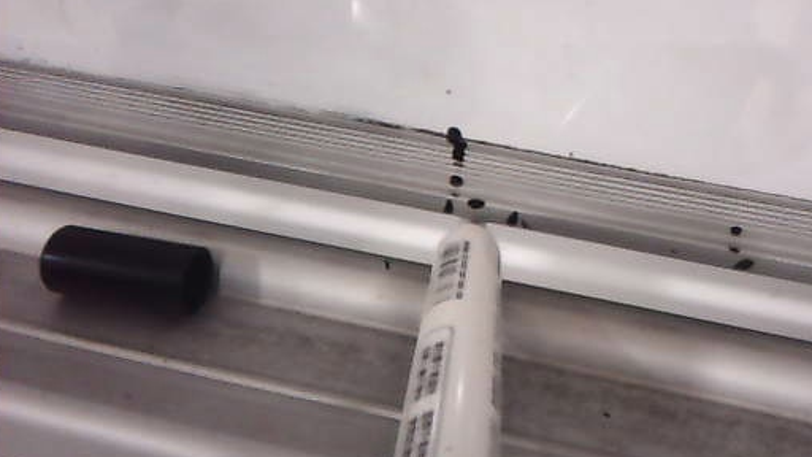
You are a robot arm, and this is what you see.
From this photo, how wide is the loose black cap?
1.5 centimeters
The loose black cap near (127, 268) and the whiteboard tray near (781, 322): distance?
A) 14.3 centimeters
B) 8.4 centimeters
A
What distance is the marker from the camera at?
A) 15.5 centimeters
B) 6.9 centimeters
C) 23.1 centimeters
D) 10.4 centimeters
D
